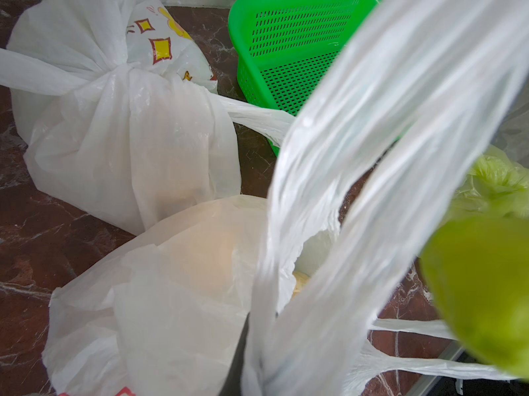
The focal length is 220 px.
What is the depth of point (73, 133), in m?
0.182
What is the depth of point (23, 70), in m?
0.170
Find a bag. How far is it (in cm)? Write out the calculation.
Position in the image: (102, 66)
Opposite edges: (34, 181), (173, 20)
Apparent size = √((173 - 34)² + (181 - 20)²) = 213 px
Real size ≈ 19.2 cm
Distance from the camera = focal length × real size / apparent size = 220 × 19.2 / 213 = 19.8 cm
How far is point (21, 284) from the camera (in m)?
0.233
